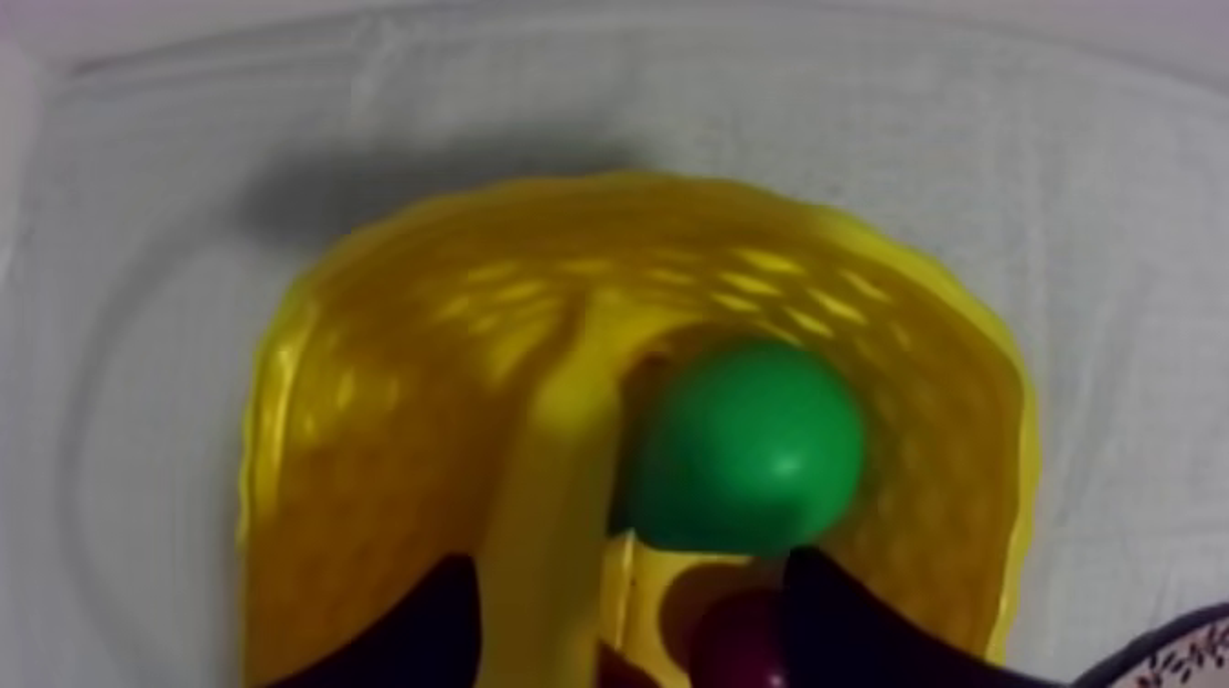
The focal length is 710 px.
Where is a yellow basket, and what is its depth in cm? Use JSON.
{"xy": [366, 403], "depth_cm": 20.4}
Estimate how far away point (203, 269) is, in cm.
29.3
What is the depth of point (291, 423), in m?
0.18
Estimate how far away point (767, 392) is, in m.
0.21
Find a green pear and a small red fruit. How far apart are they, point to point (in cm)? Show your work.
Green pear: at (750, 449), depth ≈ 20.4 cm
Small red fruit: at (741, 645), depth ≈ 21.8 cm
Offset in the image plane ≈ 6.9 cm
Depth offset = 21.8 − 20.4 = 1.4 cm
Total distance = √(offset in the image plane² + depth offset²) = √(6.9² + 1.4²) = 7.0 cm
